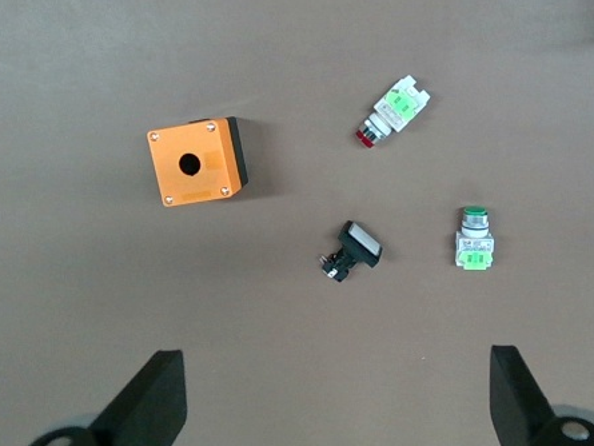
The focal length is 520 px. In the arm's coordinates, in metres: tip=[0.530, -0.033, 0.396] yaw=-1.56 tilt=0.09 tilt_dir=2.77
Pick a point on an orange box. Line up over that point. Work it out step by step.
Orange box: at (199, 163)
Spot straight below the gripper: (377, 155)
Gap right in the image ≈ -0.175 m
Gap up in the image ≈ 0.004 m
Image right, in the arm's axes = (cos(yaw), sin(yaw)) = (cos(-1.56), sin(-1.56)) = (0.011, -1.000)
Image up, in the arm's axes = (-sin(yaw), cos(yaw)) = (1.000, 0.011)
Move = gap right · image right + gap up · image up = -0.175 · (0.011, -1.000) + 0.004 · (1.000, 0.011) = (0.002, 0.175) m
Goal = tip + move = (0.530, -0.033) + (0.002, 0.175) = (0.532, 0.142) m
Length of the move = √(0.002² + 0.175²) = 0.175 m
Lined up already (within 0.02 m)? 0.175 ≥ 0.02, so no
